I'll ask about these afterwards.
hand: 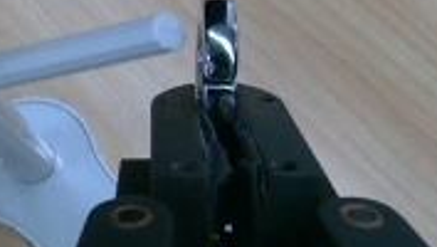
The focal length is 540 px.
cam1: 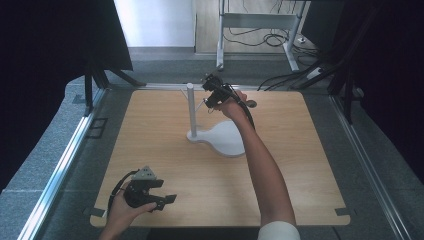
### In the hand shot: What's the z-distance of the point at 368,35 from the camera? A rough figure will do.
11 inches

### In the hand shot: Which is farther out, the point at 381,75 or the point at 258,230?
the point at 381,75

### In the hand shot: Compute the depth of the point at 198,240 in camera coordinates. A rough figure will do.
3 inches

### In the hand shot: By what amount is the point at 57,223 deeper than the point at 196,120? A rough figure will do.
5 inches

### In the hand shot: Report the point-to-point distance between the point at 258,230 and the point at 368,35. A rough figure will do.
9 inches

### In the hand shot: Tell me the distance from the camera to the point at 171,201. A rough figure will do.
3 inches

